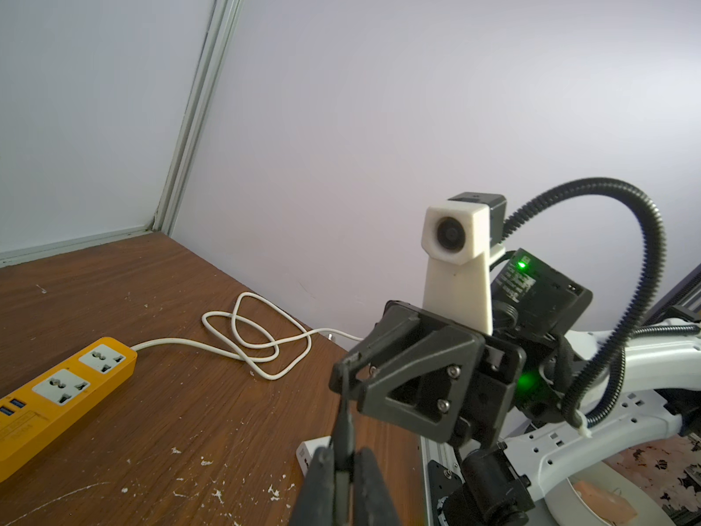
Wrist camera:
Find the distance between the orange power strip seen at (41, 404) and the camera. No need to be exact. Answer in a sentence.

From the viewpoint of this photo, the orange power strip seen at (41, 404) is 26 cm away.

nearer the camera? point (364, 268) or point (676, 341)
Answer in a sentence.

Of point (364, 268) and point (676, 341), the one in front from the camera's view is point (676, 341).

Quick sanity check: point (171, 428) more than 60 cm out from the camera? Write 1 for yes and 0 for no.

0

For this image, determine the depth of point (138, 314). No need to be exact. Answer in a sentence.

From the lens, point (138, 314) is about 45 cm away.

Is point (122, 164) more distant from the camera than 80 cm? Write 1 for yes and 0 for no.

0

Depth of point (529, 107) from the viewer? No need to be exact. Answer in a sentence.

Point (529, 107) has a depth from the camera of 54 cm.

